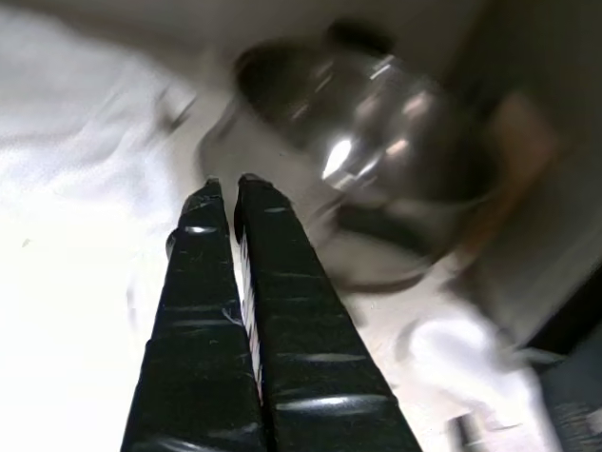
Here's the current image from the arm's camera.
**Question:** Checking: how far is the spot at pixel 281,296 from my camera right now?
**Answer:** 99 mm

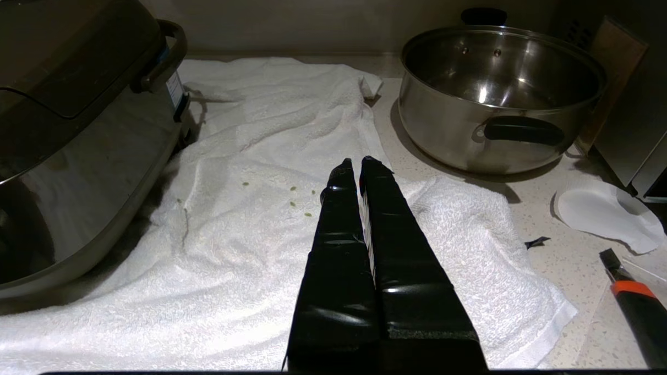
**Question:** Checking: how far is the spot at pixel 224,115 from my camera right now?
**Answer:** 549 mm

